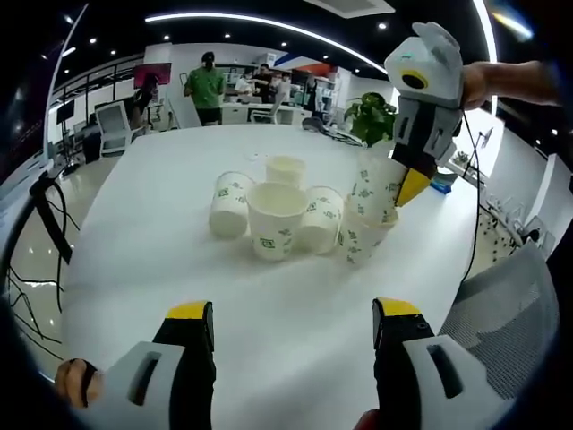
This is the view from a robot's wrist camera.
the large white table at (161,206) distance to camera ... 29.3 cm
the spot at pixel (266,278) distance to camera ... 21.9 cm
deeper of the potted plant at (372,115) and the spot at pixel (380,283) ... the potted plant at (372,115)
the spot at pixel (322,73) vs the spot at pixel (205,156) nearer ... the spot at pixel (205,156)
the spot at pixel (269,111) camera depth ... 257.3 cm
